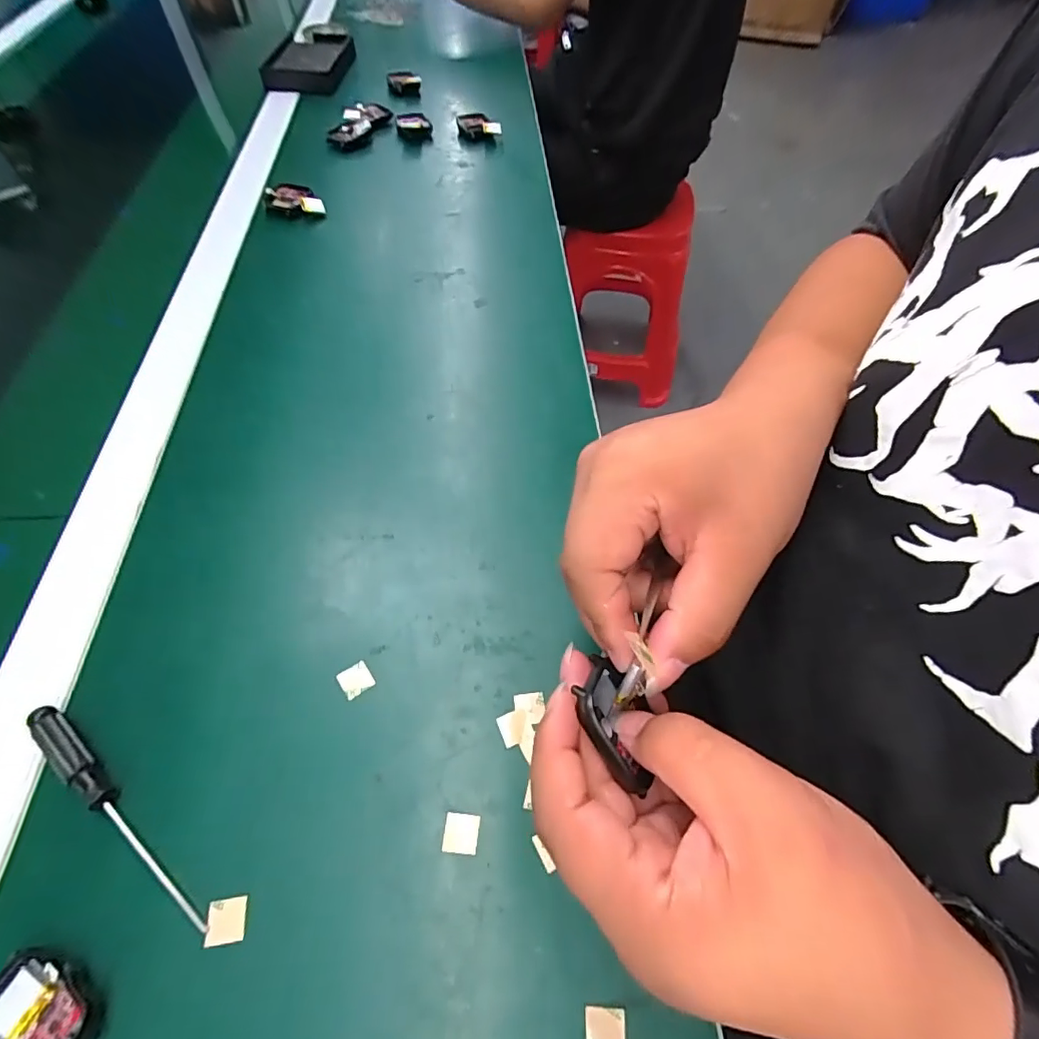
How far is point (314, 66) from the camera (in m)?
0.703
